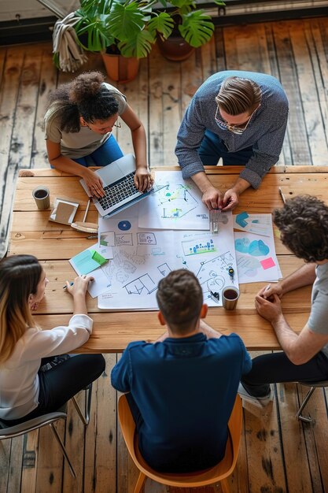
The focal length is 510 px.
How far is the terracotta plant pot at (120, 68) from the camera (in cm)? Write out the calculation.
Opposite edges: (102, 61), (139, 61)
True size ≈ 26.6 cm
Size in pixels = 139 - 102 = 37 px
Distance from the camera = focal length × true size / size in pixels = 510 × 26.6 / 37 = 366.6 cm
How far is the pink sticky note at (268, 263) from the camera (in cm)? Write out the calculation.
Opposite edges: (261, 265), (273, 260)
True size ≈ 5.5 cm
Size in pixels = √((273 - 261)² + (265 - 260)²) = 13 px
Distance from the camera = focal length × true size / size in pixels = 510 × 5.5 / 13 = 215.8 cm
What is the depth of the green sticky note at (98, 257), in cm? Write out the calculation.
Opposite edges: (91, 251), (106, 263)
True size ≈ 8.1 cm
Size in pixels = √((106 - 91)² + (263 - 251)²) = 19 px
Distance from the camera = focal length × true size / size in pixels = 510 × 8.1 / 19 = 217.4 cm
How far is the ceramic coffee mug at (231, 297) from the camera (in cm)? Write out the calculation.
Opposite edges: (230, 286), (230, 310)
True size ≈ 9.3 cm
Size in pixels = 310 - 286 = 24 px
Distance from the camera = focal length × true size / size in pixels = 510 × 9.3 / 24 = 197.6 cm
